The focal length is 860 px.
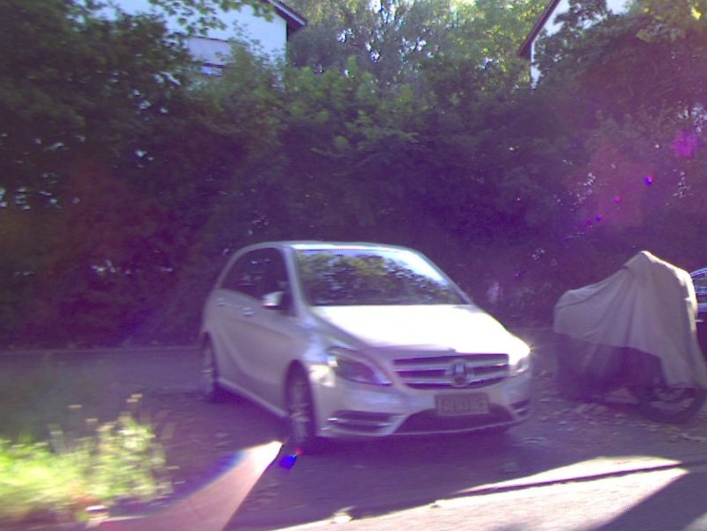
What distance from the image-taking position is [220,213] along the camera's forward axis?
14035mm

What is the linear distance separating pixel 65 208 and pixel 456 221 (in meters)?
6.24

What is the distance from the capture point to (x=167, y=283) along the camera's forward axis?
1386cm

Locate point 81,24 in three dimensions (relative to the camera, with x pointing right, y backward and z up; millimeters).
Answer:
(-3904, -13940, 3446)

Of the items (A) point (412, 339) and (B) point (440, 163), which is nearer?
(A) point (412, 339)

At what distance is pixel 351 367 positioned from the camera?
6156 millimetres

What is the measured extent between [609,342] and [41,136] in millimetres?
9063

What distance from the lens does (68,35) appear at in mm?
12166

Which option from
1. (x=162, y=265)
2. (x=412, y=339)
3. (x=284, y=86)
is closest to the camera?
(x=412, y=339)

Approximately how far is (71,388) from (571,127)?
10945mm

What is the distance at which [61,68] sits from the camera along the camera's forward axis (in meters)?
12.9

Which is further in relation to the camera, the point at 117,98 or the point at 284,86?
the point at 284,86

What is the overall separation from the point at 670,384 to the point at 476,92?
9467 mm

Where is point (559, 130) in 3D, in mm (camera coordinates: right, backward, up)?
(3927, -16232, 2506)

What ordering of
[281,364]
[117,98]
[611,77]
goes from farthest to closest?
[611,77] > [117,98] > [281,364]

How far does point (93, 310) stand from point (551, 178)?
24.8 feet

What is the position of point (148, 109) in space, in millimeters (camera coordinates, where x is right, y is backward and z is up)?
(-3130, -14719, 2387)

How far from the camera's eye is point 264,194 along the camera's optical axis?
574 inches

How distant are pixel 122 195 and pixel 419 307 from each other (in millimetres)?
7522

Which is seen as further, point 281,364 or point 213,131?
point 213,131

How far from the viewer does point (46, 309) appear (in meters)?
13.0

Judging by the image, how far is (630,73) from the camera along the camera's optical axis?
19340 mm

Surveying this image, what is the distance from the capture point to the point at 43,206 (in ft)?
47.8
